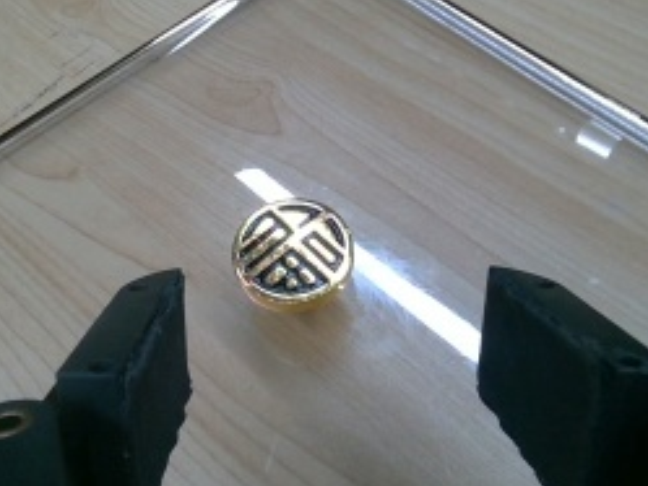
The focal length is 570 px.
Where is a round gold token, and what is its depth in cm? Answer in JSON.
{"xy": [295, 253], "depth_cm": 15.1}
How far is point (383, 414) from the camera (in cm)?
15.7
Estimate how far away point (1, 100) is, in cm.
23.3
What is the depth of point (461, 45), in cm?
22.1
